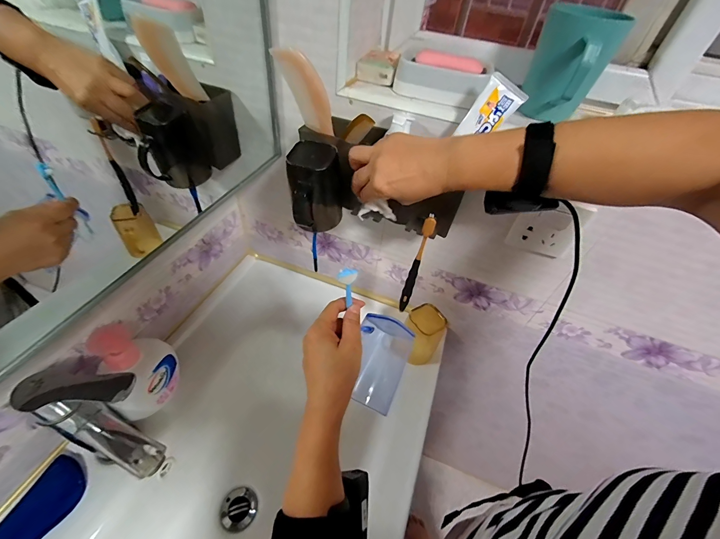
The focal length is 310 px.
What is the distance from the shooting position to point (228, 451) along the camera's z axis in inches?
20.87

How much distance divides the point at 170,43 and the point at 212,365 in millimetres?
472

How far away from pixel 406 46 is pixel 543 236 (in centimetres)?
34.2

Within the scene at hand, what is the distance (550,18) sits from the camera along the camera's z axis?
0.355 m

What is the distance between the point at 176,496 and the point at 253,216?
48.4 centimetres

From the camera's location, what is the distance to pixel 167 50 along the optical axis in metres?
0.373

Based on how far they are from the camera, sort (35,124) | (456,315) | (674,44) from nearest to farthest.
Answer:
(674,44) → (456,315) → (35,124)

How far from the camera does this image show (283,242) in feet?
2.193

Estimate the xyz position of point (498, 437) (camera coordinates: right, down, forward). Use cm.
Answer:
(40.7, 49.4, 92.0)

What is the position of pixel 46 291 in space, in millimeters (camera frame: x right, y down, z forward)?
(-732, 52, 731)

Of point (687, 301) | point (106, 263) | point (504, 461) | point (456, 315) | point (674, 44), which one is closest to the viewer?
point (674, 44)

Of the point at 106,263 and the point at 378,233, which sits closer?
the point at 378,233

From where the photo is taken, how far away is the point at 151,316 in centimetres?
50.7

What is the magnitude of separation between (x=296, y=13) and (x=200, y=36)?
20.8 centimetres

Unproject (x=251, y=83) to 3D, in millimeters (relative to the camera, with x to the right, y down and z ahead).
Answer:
(-159, -271, 456)

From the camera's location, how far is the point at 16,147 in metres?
0.776

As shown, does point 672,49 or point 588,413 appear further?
point 588,413

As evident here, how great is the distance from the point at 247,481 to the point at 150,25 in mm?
664

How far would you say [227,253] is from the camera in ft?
2.211

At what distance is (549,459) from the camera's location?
879mm

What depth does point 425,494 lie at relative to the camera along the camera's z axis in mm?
1124

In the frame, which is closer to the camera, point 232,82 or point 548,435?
point 232,82

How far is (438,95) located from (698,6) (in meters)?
0.309
